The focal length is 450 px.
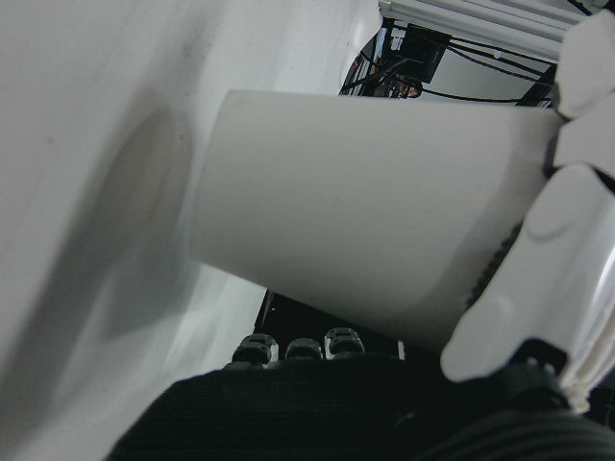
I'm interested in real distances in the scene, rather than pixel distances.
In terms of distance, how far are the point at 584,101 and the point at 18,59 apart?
100 millimetres

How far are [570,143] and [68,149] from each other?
9.8 centimetres

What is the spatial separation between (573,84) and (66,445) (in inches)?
6.39

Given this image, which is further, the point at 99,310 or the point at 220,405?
the point at 99,310

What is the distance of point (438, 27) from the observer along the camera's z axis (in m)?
0.557

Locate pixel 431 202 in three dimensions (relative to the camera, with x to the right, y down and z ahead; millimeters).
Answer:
(28, -7, 102)

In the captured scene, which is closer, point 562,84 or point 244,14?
point 562,84

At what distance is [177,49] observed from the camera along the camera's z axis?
0.401 feet

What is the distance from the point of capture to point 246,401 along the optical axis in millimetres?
87

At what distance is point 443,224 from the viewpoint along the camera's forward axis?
0.333 ft

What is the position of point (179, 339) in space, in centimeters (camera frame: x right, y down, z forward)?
(-6.2, 5.1, 21.5)

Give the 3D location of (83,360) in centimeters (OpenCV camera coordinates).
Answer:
(-6.4, 3.6, 12.7)

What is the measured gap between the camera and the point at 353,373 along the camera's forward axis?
9.6 cm

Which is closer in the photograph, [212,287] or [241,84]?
[241,84]

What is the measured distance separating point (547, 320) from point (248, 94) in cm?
10.1

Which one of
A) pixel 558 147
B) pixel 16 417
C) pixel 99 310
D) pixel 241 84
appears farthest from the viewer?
pixel 241 84

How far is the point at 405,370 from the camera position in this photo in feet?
0.318

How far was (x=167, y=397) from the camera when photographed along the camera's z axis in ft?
0.294

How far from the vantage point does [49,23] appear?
3.01 inches

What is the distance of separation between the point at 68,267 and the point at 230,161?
48mm

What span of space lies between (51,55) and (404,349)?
0.358 ft

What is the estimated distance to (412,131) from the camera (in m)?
0.109

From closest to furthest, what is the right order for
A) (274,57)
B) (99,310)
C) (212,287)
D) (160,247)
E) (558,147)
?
(558,147) → (99,310) → (160,247) → (274,57) → (212,287)
